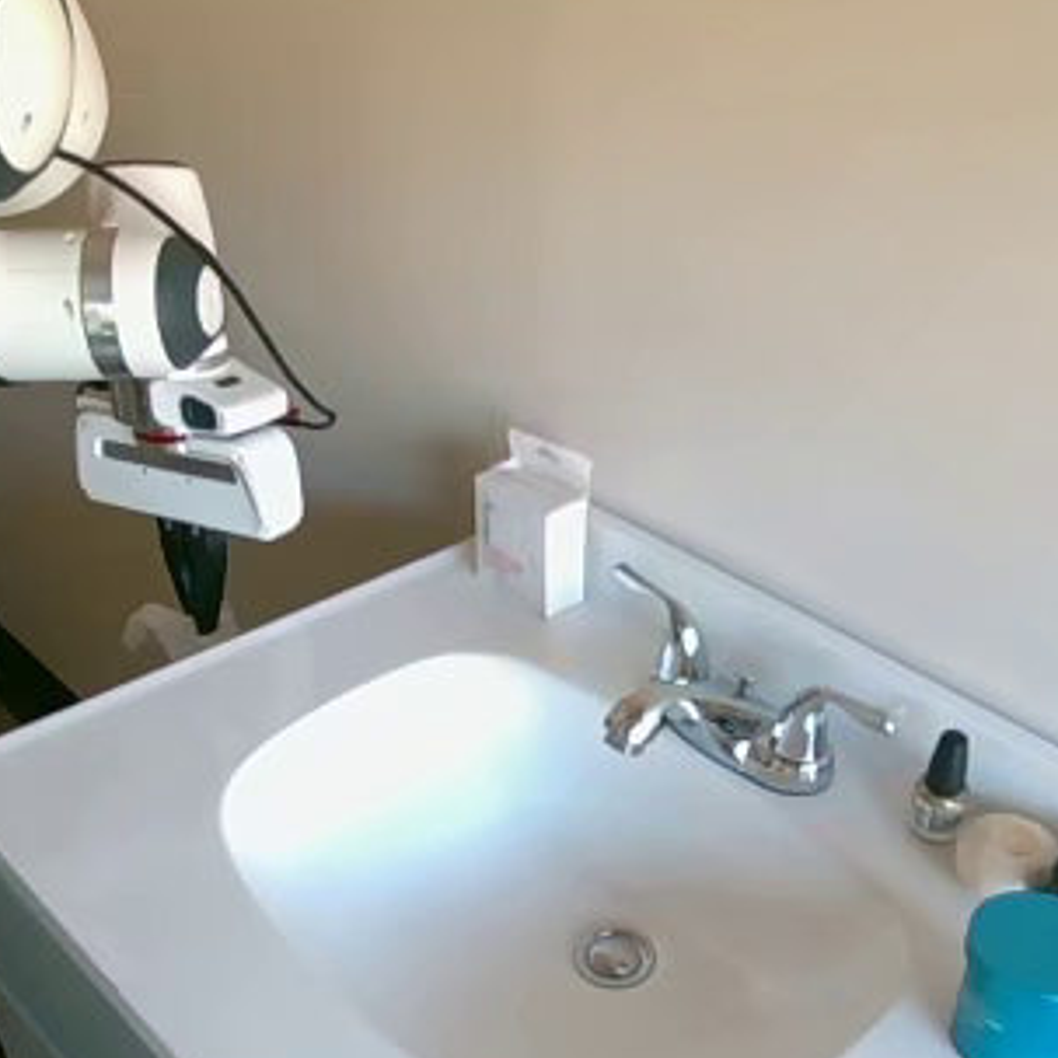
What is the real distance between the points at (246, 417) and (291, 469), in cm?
5.3
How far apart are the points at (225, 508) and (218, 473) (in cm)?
2.5
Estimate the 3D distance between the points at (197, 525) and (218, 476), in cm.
5.6
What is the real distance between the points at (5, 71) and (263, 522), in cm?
51.9
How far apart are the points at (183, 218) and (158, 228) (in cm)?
4.4
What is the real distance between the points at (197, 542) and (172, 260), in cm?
24.5
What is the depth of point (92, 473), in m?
1.051
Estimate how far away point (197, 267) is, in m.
0.860
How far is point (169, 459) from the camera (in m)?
1.001
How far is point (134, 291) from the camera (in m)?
0.833
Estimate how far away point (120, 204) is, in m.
0.873
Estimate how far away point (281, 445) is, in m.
0.971
